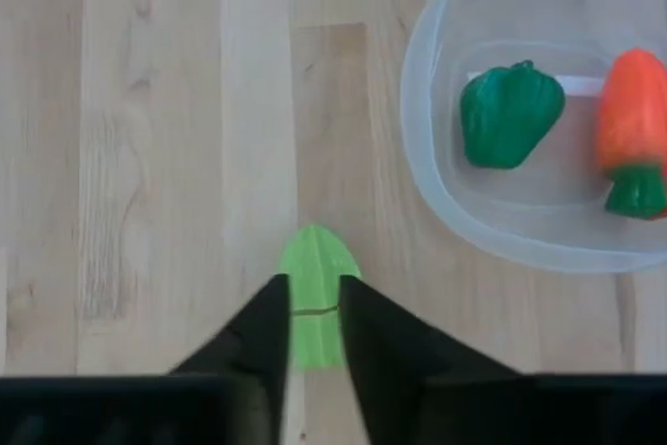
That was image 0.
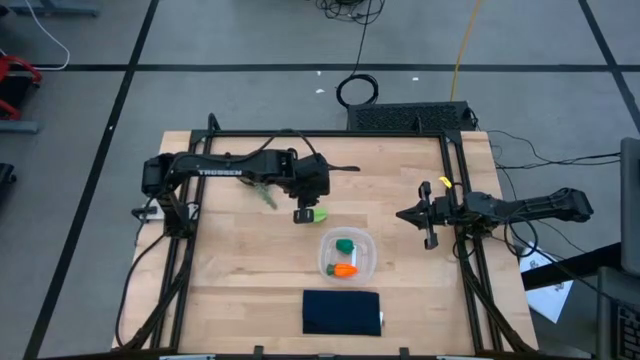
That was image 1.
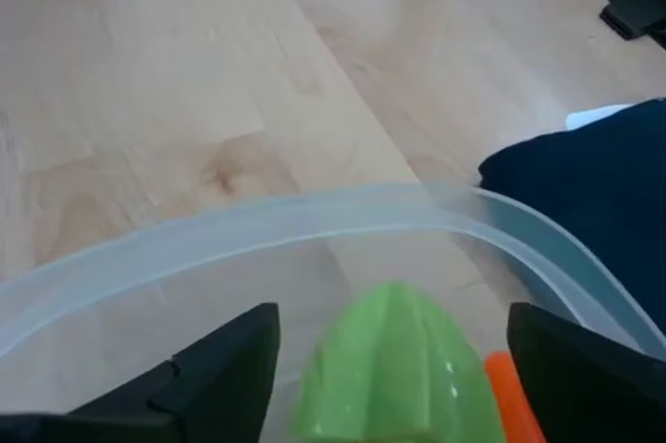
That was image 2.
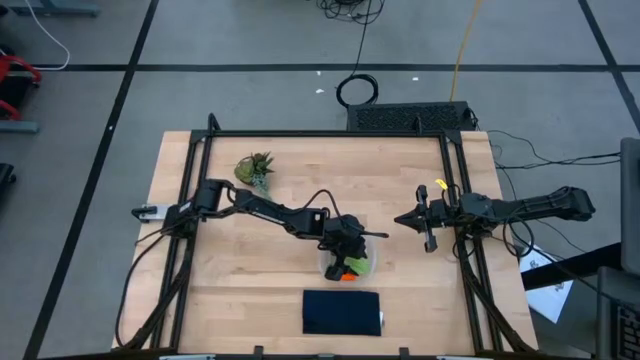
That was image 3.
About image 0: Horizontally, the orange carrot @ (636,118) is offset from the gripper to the right.
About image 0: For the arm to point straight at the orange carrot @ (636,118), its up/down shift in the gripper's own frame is 4 cm up.
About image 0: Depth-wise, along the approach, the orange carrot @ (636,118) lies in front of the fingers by 12 cm.
